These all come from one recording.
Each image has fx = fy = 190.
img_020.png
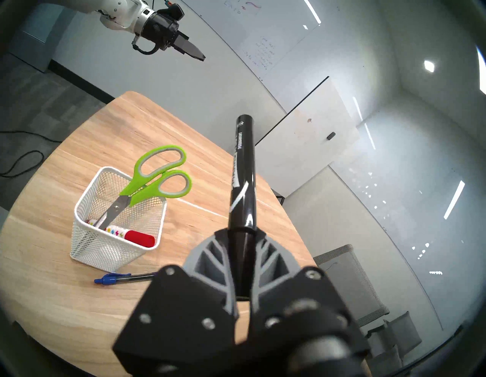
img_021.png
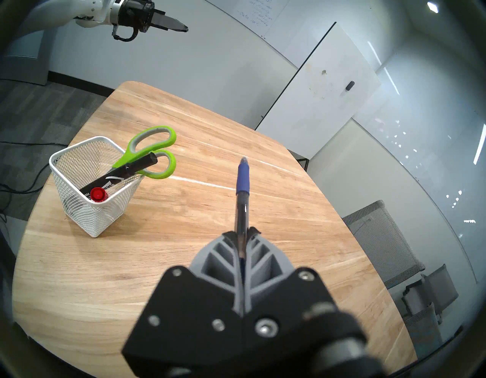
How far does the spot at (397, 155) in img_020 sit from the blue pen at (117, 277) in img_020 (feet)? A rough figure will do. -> 10
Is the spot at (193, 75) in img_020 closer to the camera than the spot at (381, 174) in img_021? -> Yes.
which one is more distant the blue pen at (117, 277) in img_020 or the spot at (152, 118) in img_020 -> spot at (152, 118) in img_020
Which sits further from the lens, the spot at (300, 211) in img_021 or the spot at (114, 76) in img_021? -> spot at (114, 76) in img_021
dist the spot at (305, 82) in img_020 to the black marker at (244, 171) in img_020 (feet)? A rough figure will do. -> 8
